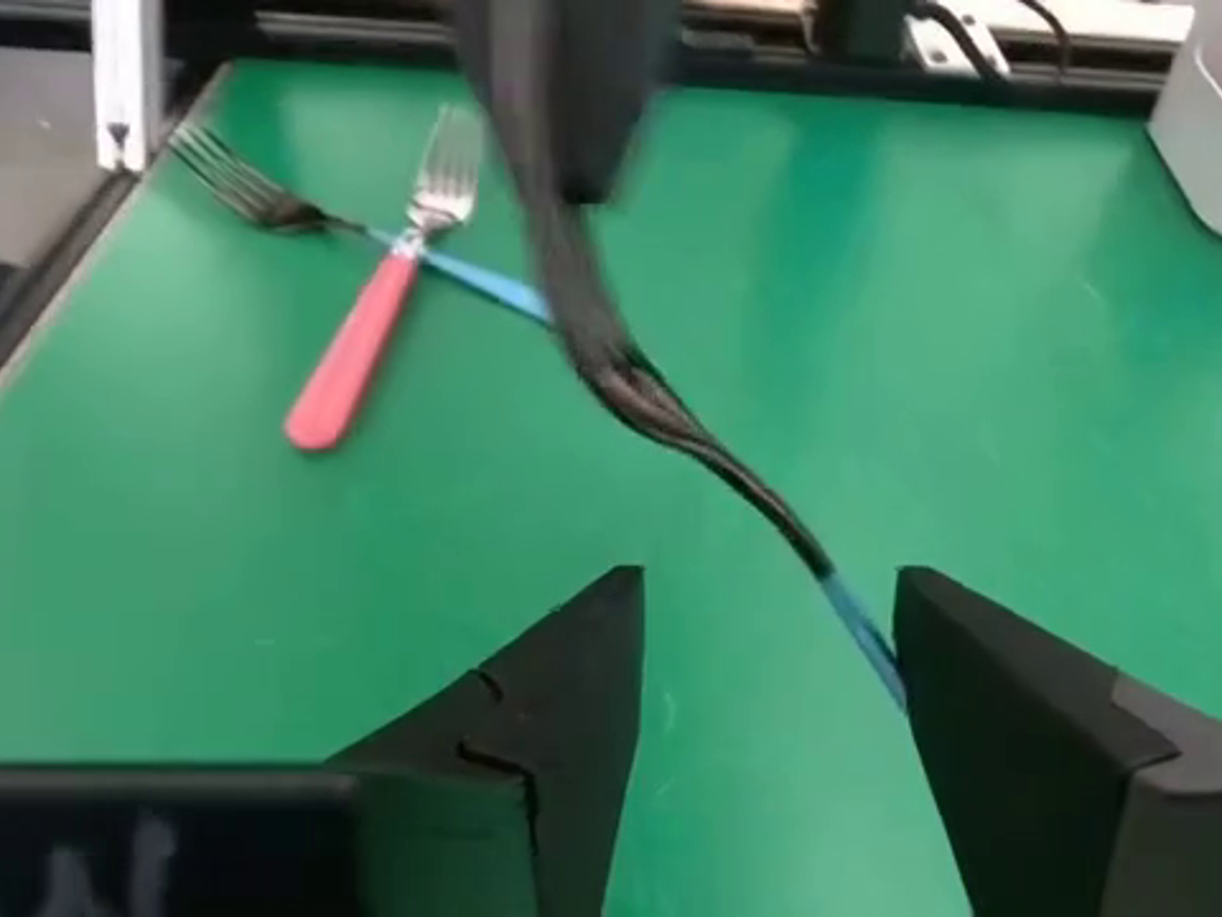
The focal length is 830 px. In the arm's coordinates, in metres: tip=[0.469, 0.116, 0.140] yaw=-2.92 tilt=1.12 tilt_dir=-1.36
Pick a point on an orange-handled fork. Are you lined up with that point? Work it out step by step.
Orange-handled fork: pixel (446, 179)
Spot straight below the gripper: (715, 903)
Error right in the image ~ -0.131 m
Error up in the image ~ 0.320 m
Image right, in the arm's axes = (cos(yaw), sin(yaw)) = (cos(-2.92), sin(-2.92)) = (-0.976, -0.220)
Image up, in the arm's axes = (-sin(yaw), cos(yaw)) = (0.220, -0.976)
Move = error right * image right + error up * image up = -0.131 * (-0.976, -0.220) + 0.320 * (0.220, -0.976) = (0.198, -0.283) m
Target = tip + move = (0.469, 0.116) + (0.198, -0.283) = (0.667, -0.167) m
Length of the move = sqrt(0.198**2 + (-0.283)**2) = 0.345 m
Lined up (within 0.02 m)? 0.345 >= 0.02, so no
